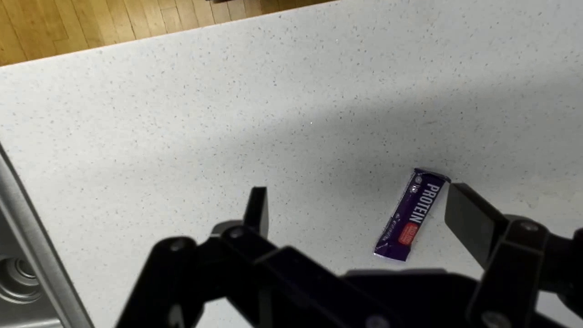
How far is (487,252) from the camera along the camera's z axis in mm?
125

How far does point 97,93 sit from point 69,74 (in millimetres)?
36

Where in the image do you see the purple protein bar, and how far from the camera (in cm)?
(412, 216), 44.3 cm

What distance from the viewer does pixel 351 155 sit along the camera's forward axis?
0.43 metres

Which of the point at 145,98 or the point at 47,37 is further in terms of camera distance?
the point at 47,37

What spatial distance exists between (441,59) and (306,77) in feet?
0.53

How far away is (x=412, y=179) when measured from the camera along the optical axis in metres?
0.43

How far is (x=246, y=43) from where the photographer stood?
1.260 ft

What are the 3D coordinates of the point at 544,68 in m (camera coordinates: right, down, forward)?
(0.298, -0.110, 0.397)

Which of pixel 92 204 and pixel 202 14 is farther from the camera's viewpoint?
pixel 202 14

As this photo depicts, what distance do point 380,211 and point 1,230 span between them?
53.7 cm

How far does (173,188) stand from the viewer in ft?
1.46

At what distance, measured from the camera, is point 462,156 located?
0.43 meters

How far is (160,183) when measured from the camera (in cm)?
44.2

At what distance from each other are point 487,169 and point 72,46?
1416mm

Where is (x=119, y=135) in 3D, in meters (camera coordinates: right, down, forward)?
(-0.221, -0.031, 0.419)

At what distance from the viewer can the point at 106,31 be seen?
4.019 ft

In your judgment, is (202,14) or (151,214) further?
(202,14)
